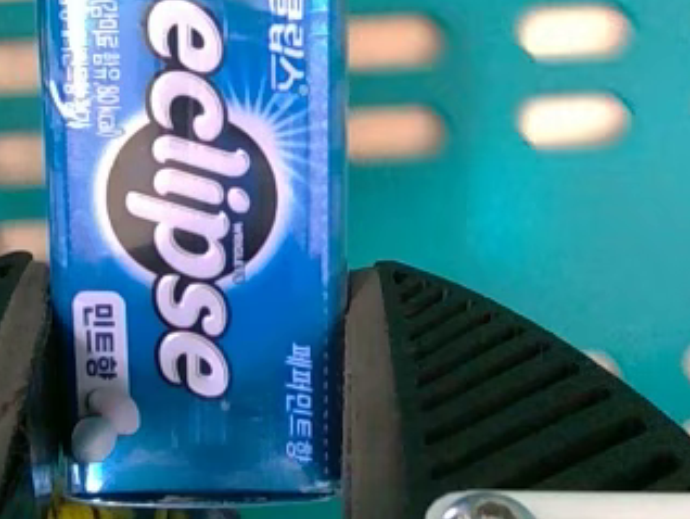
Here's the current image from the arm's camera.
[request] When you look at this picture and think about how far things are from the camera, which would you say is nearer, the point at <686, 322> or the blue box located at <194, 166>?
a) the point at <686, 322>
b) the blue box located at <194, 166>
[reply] b)
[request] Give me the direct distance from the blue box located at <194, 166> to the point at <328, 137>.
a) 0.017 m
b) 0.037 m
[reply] a)
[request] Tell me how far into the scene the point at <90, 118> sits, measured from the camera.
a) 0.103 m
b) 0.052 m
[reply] a)
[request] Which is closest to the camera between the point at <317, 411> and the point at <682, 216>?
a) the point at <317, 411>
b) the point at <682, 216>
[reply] a)
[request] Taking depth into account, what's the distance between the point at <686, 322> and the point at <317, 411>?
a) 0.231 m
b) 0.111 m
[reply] b)
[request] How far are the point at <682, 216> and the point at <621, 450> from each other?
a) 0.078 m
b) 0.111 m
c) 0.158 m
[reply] b)
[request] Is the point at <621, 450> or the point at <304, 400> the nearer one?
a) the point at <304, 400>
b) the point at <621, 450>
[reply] b)
